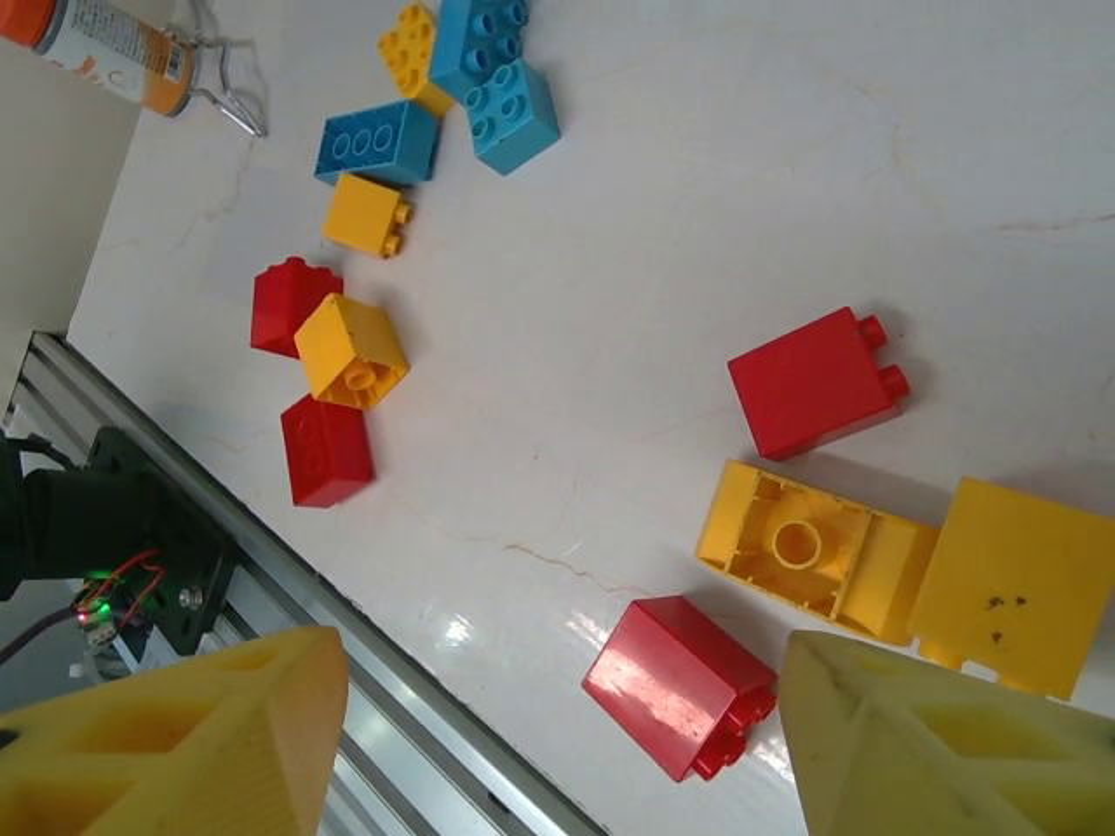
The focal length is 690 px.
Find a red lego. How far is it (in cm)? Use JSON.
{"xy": [671, 678], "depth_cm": 18.6}
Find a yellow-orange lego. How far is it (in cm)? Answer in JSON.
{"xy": [354, 361], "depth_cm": 29.3}
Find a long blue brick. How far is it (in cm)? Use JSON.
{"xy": [478, 42], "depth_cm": 28.7}
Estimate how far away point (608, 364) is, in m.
0.251
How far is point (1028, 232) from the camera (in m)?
0.181
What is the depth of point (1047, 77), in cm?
18.4
